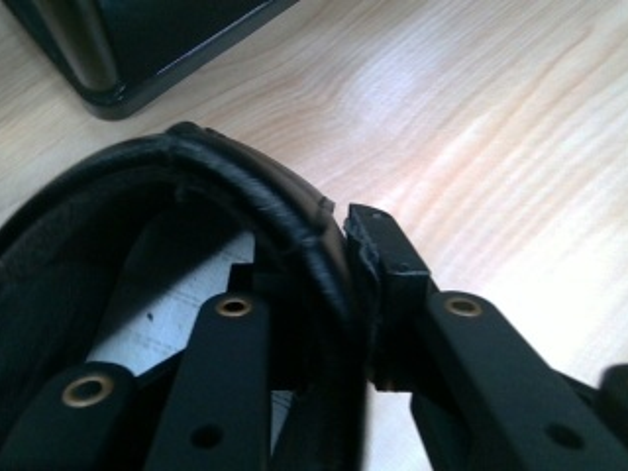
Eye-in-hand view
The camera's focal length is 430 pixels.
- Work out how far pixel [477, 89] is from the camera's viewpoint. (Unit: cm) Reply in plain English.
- It's roughly 20.3 cm from the lens.
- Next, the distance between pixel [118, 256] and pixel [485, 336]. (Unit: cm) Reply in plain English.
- Around 12.0 cm.
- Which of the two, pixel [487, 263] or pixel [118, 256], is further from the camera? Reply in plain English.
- Pixel [487, 263].
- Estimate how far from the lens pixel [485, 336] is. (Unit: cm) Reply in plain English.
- About 6.6 cm from the camera.
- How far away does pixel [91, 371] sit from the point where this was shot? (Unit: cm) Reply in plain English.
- That's 5.8 cm.
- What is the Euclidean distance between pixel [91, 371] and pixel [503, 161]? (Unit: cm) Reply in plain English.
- Just about 19.1 cm.
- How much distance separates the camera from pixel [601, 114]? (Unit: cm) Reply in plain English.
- Approximately 21.6 cm.
